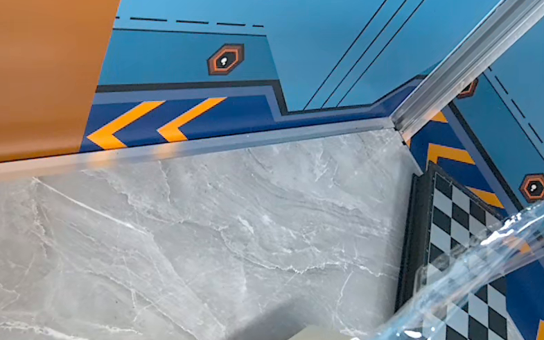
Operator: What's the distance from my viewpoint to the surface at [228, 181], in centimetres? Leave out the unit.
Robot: 57.1
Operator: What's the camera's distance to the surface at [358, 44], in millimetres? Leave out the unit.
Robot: 626
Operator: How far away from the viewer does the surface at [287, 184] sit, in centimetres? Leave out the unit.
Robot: 61.9
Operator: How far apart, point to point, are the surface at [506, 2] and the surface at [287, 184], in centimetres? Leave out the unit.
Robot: 42.1
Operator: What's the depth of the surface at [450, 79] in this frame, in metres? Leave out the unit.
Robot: 0.804
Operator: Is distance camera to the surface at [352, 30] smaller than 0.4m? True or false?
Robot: False.
